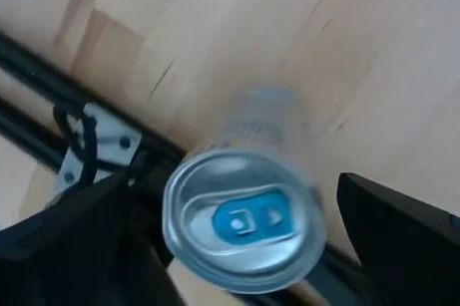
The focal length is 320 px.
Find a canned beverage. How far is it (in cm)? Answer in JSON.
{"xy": [243, 224], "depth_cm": 10.3}
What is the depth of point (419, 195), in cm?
21.2
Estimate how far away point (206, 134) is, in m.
0.241
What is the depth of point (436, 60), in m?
0.190
